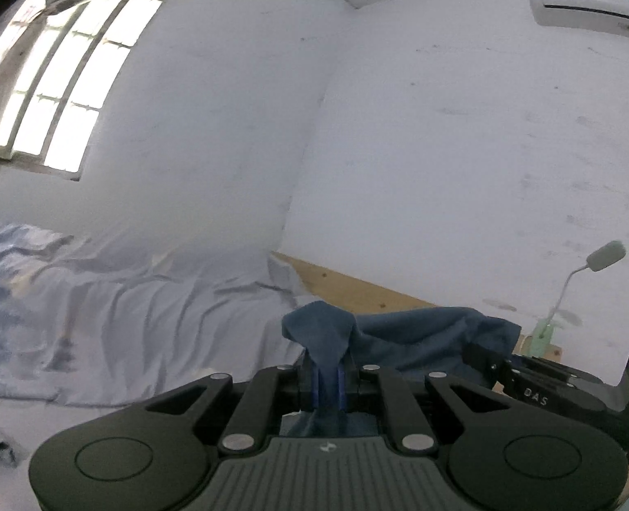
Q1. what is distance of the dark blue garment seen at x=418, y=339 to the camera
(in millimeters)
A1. 187

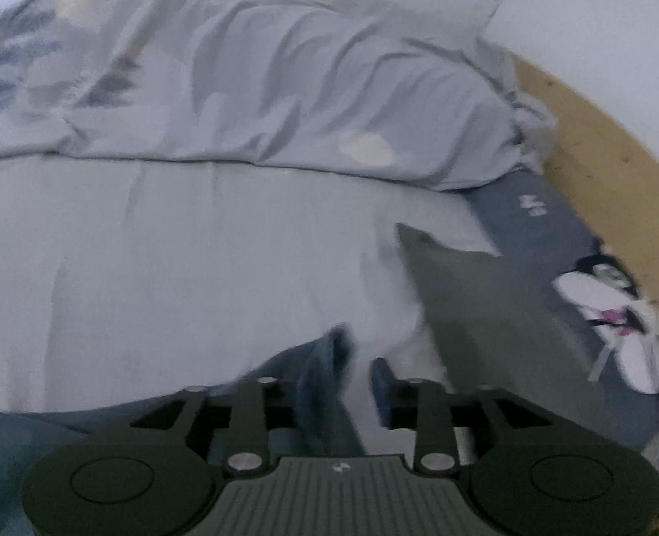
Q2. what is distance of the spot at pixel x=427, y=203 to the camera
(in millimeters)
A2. 546

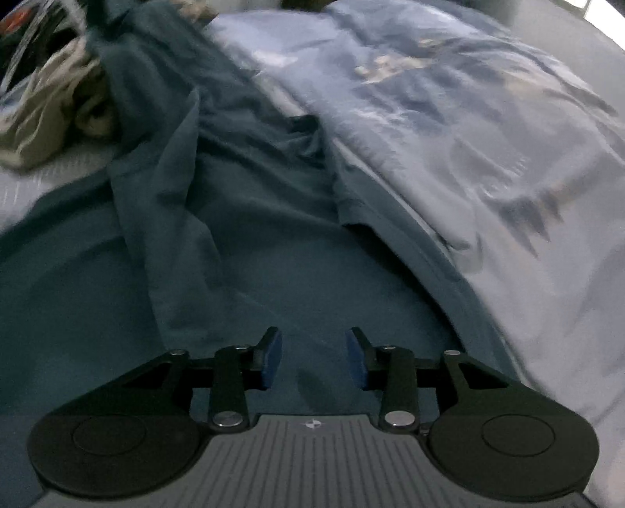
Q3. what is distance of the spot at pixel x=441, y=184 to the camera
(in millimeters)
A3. 321

